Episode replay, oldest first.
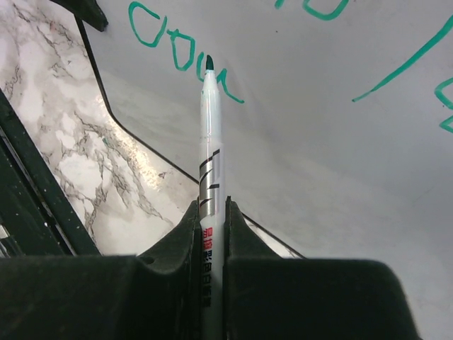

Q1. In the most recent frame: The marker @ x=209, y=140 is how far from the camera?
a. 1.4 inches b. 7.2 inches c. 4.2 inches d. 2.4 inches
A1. c

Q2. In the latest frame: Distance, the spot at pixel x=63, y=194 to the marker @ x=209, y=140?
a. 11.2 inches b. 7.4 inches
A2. a

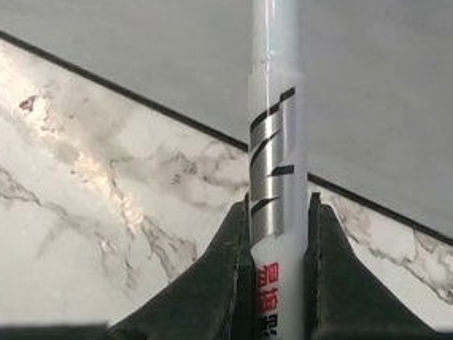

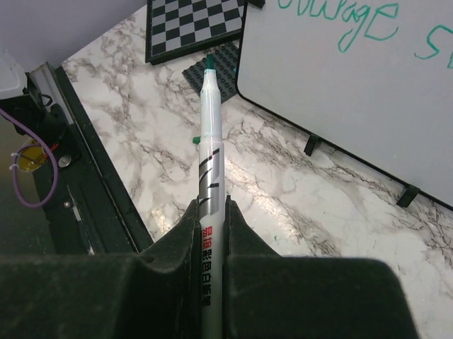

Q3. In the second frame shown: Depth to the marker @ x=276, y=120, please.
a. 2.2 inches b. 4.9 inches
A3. b

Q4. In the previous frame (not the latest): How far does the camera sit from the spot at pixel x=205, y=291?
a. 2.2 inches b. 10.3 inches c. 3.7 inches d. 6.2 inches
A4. c

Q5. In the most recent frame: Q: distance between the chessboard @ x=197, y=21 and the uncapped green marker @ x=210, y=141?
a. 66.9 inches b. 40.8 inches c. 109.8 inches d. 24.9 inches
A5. d

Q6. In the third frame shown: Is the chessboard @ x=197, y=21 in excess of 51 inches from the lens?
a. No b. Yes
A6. a

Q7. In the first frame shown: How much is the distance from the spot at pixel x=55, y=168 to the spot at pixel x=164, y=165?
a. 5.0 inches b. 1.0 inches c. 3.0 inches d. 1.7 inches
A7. a

